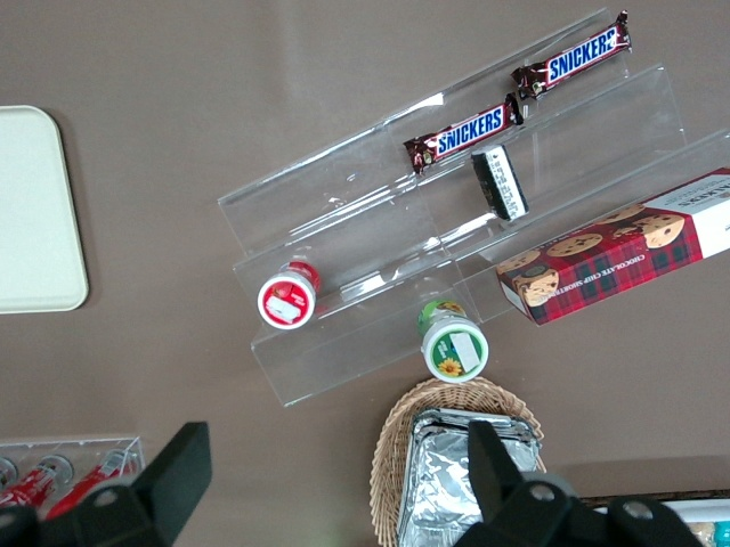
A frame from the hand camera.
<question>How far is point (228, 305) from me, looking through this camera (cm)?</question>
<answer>60.1 centimeters.</answer>
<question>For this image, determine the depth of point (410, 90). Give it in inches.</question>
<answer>21.2 inches.</answer>
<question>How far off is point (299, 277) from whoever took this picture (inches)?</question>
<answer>16.5 inches.</answer>
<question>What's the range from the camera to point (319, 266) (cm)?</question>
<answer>58.2 centimeters.</answer>
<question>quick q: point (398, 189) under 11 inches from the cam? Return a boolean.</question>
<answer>False</answer>
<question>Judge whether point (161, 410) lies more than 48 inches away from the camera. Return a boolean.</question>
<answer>False</answer>
